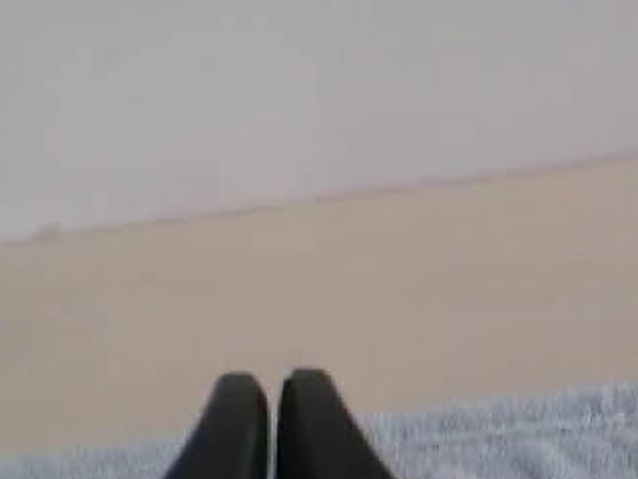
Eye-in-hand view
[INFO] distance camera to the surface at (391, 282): 583 millimeters.
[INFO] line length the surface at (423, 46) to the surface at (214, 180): 160 millimeters.
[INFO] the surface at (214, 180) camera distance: 631 millimeters.
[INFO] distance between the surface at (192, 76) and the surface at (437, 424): 244 millimeters.
